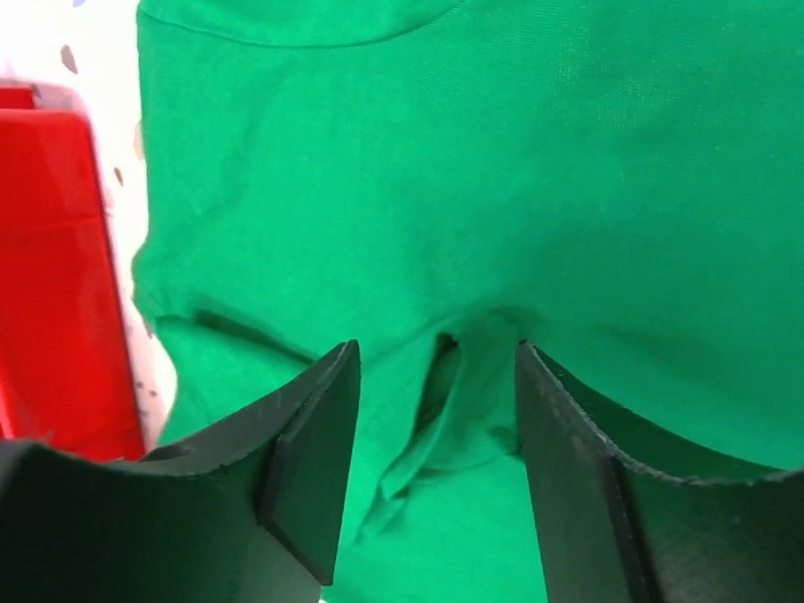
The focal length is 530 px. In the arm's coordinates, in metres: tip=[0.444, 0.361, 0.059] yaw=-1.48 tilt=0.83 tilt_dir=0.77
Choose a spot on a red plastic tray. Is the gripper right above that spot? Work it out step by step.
Red plastic tray: pixel (54, 296)
Going straight down, the gripper lands at: (499, 319)
Error right in the image ≈ -0.270 m
Error up in the image ≈ -0.027 m (measured in the arm's xy plane; from this camera angle, the point appears above the landing spot)
Image right, in the arm's axes = (cos(yaw), sin(yaw)) = (cos(-1.48), sin(-1.48)) = (0.091, -0.996)
Image up, in the arm's axes = (-sin(yaw), cos(yaw)) = (0.996, 0.091)
Move = error right × image right + error up × image up = -0.270 × (0.091, -0.996) + (-0.027) × (0.996, 0.091) = (-0.051, 0.266) m
Goal = tip + move = (0.444, 0.361) + (-0.051, 0.266) = (0.393, 0.627) m
Length of the move = √((-0.051)² + 0.266²) = 0.271 m
Lined up (within 0.02 m)? 0.271 ≥ 0.02, so no
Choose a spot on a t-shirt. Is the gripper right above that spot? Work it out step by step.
T-shirt: pixel (566, 160)
Going straight down, the gripper lands at: (499, 319)
Error right in the image ≈ 0.021 m
Error up in the image ≈ 0.052 m
Image right, in the arm's axes = (cos(yaw), sin(yaw)) = (cos(-1.48), sin(-1.48)) = (0.091, -0.996)
Image up, in the arm's axes = (-sin(yaw), cos(yaw)) = (0.996, 0.091)
Move = error right × image right + error up × image up = 0.021 × (0.091, -0.996) + 0.052 × (0.996, 0.091) = (0.054, -0.016) m
Goal = tip + move = (0.444, 0.361) + (0.054, -0.016) = (0.498, 0.345) m
Length of the move = √(0.054² + (-0.016)²) = 0.056 m
Lined up (within 0.02 m)? 0.056 ≥ 0.02, so no
